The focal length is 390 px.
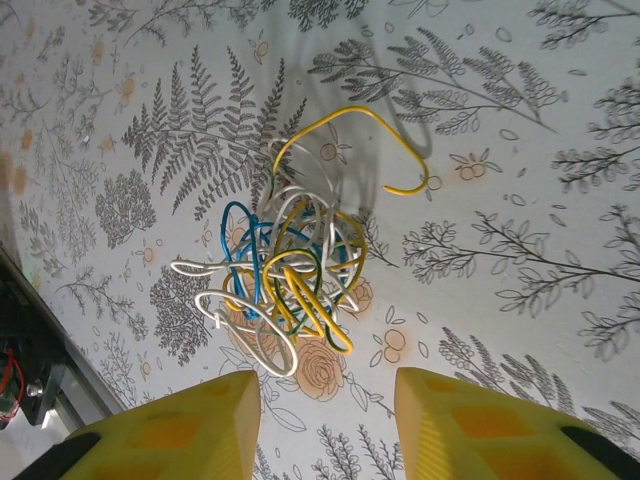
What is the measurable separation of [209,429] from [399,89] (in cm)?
14.4

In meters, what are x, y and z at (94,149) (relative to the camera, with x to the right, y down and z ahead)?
(-0.174, -0.069, 0.294)

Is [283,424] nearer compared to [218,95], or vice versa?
[283,424]

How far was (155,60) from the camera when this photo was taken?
256mm

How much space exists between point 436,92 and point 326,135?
5.2 centimetres

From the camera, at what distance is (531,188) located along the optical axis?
0.437 ft

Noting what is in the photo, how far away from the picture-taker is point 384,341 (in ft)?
0.526

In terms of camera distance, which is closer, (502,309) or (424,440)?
(424,440)

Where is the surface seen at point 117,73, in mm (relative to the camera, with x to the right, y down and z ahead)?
(-149, -121, 281)

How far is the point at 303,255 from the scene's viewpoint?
17.2 centimetres

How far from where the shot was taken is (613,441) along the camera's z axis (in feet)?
0.387

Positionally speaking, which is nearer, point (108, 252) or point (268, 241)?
point (268, 241)

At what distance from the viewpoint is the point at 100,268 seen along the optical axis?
0.927 feet

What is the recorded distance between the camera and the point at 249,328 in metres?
0.193

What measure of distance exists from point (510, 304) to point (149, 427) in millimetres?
118

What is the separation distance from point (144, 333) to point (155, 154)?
0.116 metres

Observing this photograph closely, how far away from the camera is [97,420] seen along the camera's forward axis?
27.6 cm
